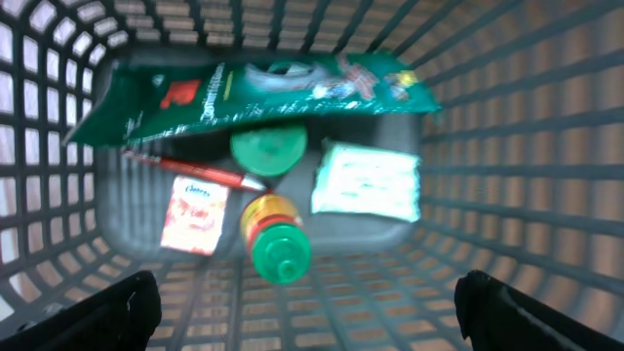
Sideways bump of the pale tissue pack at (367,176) with the gripper: leading edge is left or right, camera view?
[a] right
[b] left
a
When handing tools across in bottom-to-top image order, which of the pale tissue pack or the packet at (163,101) passes over last?
[a] the pale tissue pack
[b] the packet
b
If the arm must grab whichever item is horizontally nearer the left edge of the image, which does it take, the pale tissue pack or the packet at (163,101)?
[a] the pale tissue pack
[b] the packet
b
Using the usual image convention with the origin at the top-left corner, which has a smaller row index: the packet at (163,101) or the pale tissue pack?
[a] the packet
[b] the pale tissue pack
a
